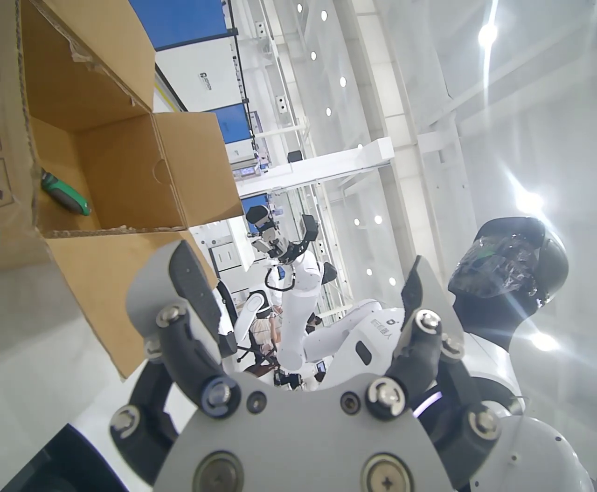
<question>What depth would a depth sensor at the camera report for the spot at (407, 131)? Answer in meters. Tell me briefly.</question>
<answer>From where the picture was taken, the spot at (407, 131) is about 4.83 m away.</answer>
<question>Looking at this photo, what's the depth of the spot at (507, 390)? Answer in meters. Tell me briefly.</question>
<answer>The distance between the lens and the spot at (507, 390) is 0.31 m.</answer>
<question>Between the spot at (507, 390) and the spot at (380, 60), how far is it? Answer in meters. Tell me briefly.</question>
<answer>The distance from the spot at (380, 60) to the spot at (507, 390) is 6.13 m.</answer>
